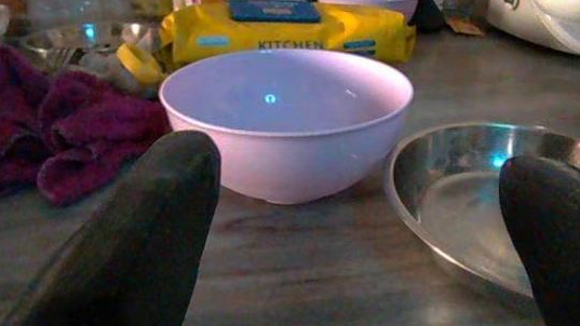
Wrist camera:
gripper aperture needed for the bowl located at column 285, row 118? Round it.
About 12 centimetres.

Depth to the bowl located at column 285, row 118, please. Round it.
Maybe 30 centimetres.

